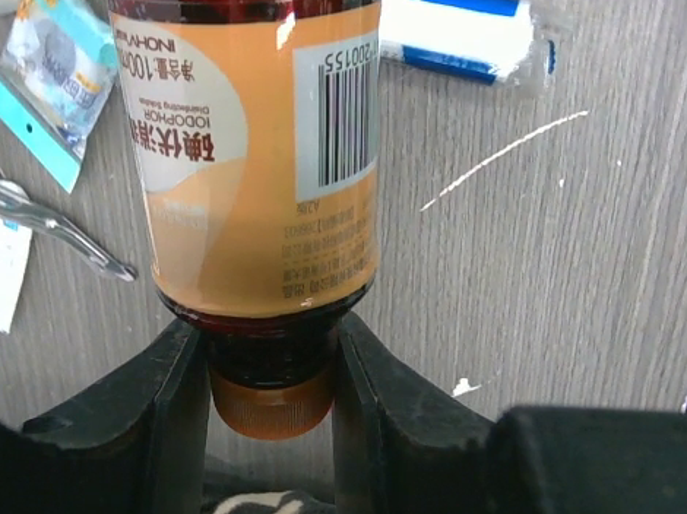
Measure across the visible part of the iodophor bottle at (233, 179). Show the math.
Actual size ~ 4.0 cm
Edges: (142, 186), (375, 170)
Apparent size = sqrt((375 - 142)**2 + (186 - 170)**2) = 234 px
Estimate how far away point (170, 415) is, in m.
0.088
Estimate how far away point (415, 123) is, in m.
0.259
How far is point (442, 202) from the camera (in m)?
0.267
